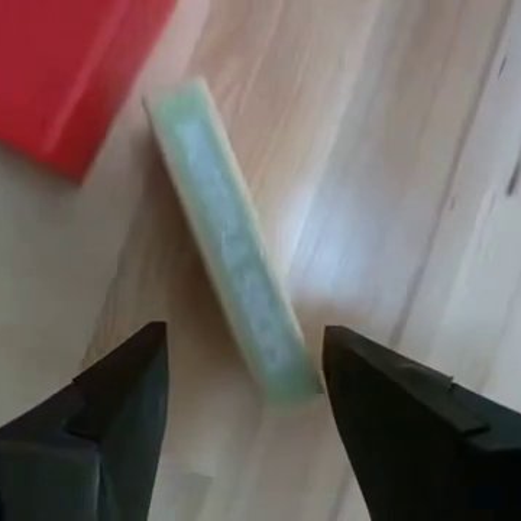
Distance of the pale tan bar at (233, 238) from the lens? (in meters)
about 0.101 meters
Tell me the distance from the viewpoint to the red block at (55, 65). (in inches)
about 3.8 inches
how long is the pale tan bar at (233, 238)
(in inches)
about 2.9 inches
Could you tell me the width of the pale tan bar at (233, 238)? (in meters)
about 0.013 meters
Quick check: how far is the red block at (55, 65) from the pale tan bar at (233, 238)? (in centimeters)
about 5.1 centimeters
